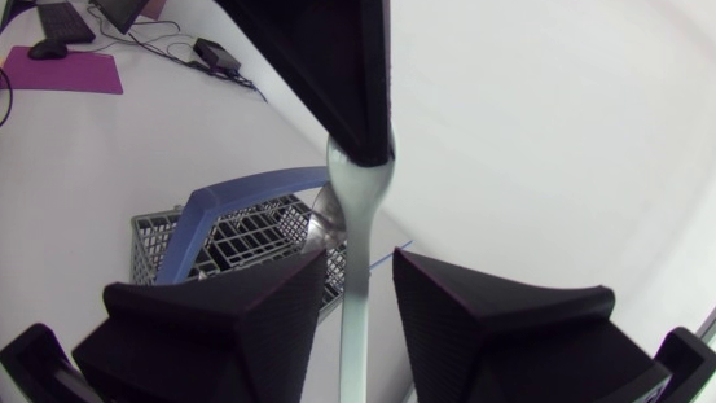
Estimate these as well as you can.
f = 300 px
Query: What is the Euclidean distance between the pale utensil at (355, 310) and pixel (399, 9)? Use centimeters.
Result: 89 centimeters
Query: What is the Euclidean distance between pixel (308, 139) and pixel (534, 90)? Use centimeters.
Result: 69 centimeters
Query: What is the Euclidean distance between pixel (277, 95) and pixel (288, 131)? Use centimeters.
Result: 20 centimeters
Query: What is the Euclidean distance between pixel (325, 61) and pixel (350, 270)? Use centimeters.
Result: 7 centimeters
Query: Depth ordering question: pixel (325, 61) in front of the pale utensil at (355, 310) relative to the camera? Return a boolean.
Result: true
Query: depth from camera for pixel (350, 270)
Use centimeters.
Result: 10 centimeters
